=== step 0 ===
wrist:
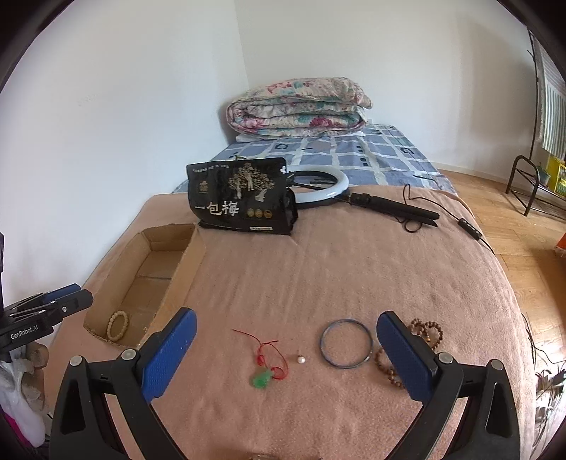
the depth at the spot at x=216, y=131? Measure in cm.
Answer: Around 100.2cm.
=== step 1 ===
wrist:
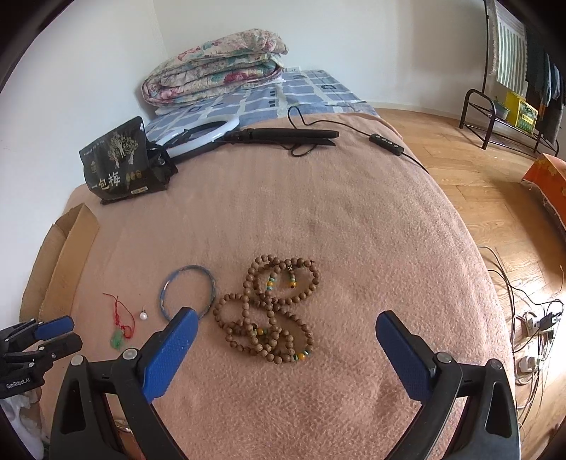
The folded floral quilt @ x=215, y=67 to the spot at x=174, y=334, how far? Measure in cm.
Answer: Around 113.4cm.
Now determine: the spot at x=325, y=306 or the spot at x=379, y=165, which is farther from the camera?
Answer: The spot at x=379, y=165.
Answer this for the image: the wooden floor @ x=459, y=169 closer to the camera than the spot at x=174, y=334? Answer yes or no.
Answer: No.
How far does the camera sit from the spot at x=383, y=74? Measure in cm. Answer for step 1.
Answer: Around 107.9cm.
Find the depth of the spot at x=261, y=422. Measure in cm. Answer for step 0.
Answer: Around 18.8cm.
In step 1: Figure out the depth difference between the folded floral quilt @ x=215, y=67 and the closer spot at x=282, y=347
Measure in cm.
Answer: Around 56.6cm.
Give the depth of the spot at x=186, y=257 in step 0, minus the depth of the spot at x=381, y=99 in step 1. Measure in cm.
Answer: -91.4cm.
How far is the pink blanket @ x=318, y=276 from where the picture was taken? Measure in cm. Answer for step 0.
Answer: Around 34.3cm.
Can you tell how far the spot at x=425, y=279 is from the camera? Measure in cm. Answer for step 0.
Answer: Around 30.2cm.
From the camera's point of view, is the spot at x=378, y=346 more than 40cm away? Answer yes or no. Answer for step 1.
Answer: No.
